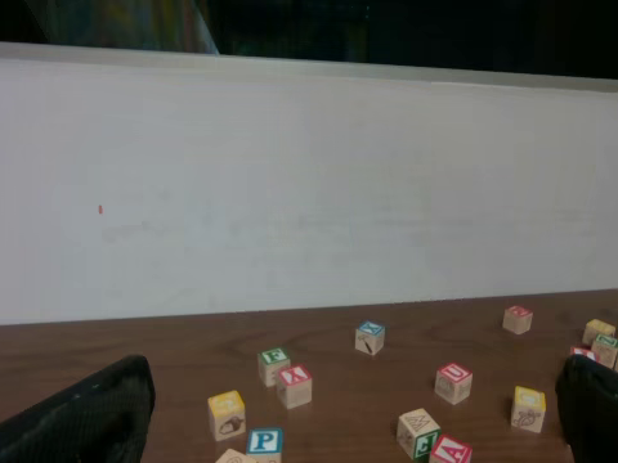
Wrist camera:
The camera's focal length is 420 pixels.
The point at x=225, y=97 — depth?
=> 58.0cm.
Let me check the distance from the point at x=290, y=426 to the point at x=225, y=97.
=> 42.1cm.
How far is the point at x=290, y=426 from me, looking through this camera?
=> 43.6cm.
Can you measure the point at x=309, y=418 to the point at x=399, y=138?
=> 40.5cm.
Depth reading at the point at x=352, y=419?
=> 44.1cm.
Let me know the depth of the point at x=309, y=418.
=> 44.5cm.
Would you say the point at x=421, y=431 sits under 80cm away from the camera?
=> Yep.
How far does the point at x=399, y=138 lie from the point of view of this shot?
=> 62.0cm.
